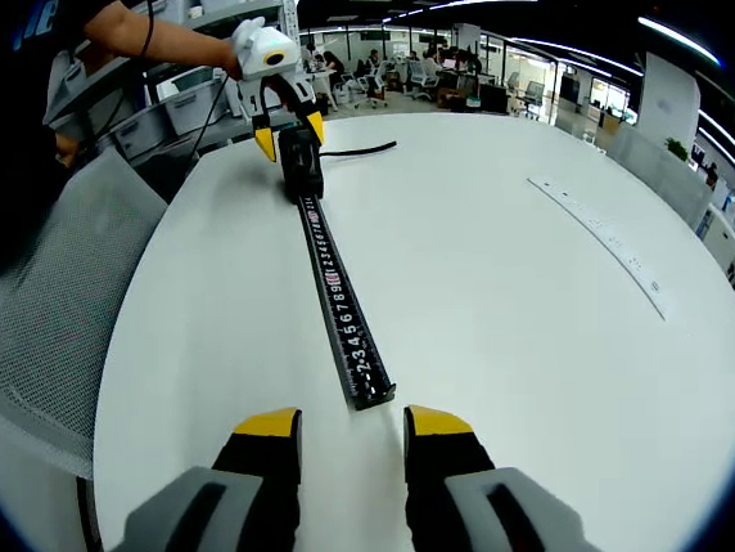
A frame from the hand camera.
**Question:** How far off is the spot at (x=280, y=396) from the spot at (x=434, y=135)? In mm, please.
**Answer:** 541 millimetres

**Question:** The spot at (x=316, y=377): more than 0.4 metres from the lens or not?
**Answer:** No

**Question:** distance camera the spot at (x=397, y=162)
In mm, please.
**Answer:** 393 millimetres

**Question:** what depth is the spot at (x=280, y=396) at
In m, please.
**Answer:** 0.155 metres

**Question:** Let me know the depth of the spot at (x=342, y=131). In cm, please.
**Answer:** 53.5 centimetres

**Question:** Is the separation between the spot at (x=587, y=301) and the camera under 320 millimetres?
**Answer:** Yes

